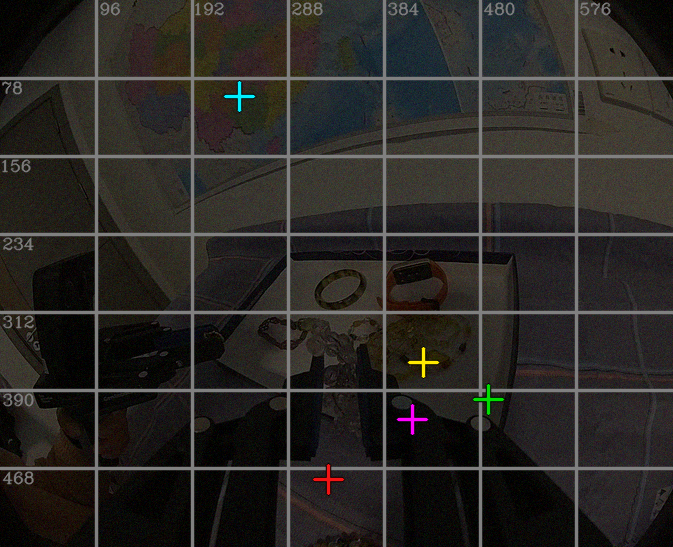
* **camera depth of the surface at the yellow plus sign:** 19.7 centimetres
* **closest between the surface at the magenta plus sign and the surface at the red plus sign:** the surface at the magenta plus sign
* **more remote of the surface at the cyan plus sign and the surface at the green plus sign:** the surface at the cyan plus sign
